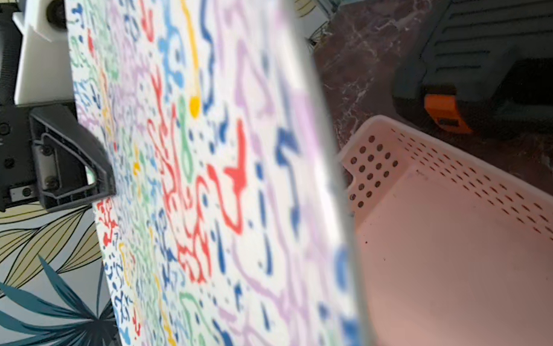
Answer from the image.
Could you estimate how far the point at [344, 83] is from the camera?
68.5cm
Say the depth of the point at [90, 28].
19.5cm
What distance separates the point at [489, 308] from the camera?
36.3cm
